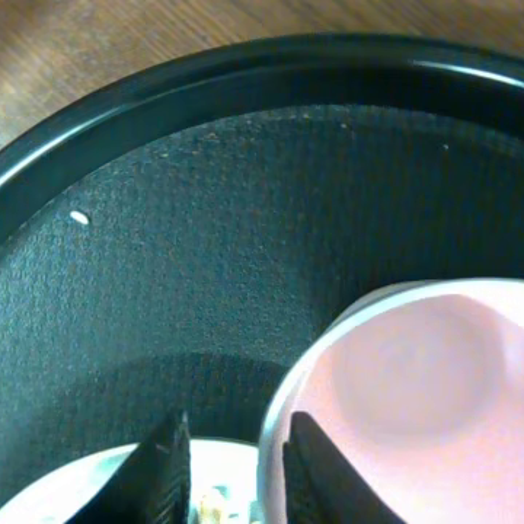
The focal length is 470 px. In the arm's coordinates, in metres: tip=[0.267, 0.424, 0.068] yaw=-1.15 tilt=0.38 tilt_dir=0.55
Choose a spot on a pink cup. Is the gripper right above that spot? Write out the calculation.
Pink cup: at (505, 405)
Spot straight below the gripper: (245, 346)
Error right in the image ~ 0.084 m
Error up in the image ~ -0.015 m
Image right, in the arm's axes = (cos(yaw), sin(yaw)) = (cos(-1.15), sin(-1.15)) = (0.408, -0.913)
Image up, in the arm's axes = (-sin(yaw), cos(yaw)) = (0.913, 0.408)
Move = error right * image right + error up * image up = 0.084 * (0.408, -0.913) + (-0.015) * (0.913, 0.408) = (0.021, -0.083) m
Target = tip + move = (0.267, 0.424) + (0.021, -0.083) = (0.288, 0.341) m
Length of the move = sqrt(0.021**2 + (-0.083)**2) = 0.086 m
Lined up (within 0.02 m)? 0.086 >= 0.02, so no
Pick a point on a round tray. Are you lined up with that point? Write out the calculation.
Round tray: at (294, 172)
Spot straight below the gripper: (245, 346)
Error right in the image ~ 0.017 m
Error up in the image ~ 0.062 m
Image right, in the arm's axes = (cos(yaw), sin(yaw)) = (cos(-1.15), sin(-1.15)) = (0.408, -0.913)
Image up, in the arm's axes = (-sin(yaw), cos(yaw)) = (0.913, 0.408)
Move = error right * image right + error up * image up = 0.017 * (0.408, -0.913) + 0.062 * (0.913, 0.408) = (0.064, 0.010) m
Target = tip + move = (0.267, 0.424) + (0.064, 0.010) = (0.331, 0.434) m
Length of the move = sqrt(0.064**2 + 0.010**2) = 0.065 m
Lined up (within 0.02 m)? 0.065 >= 0.02, so no
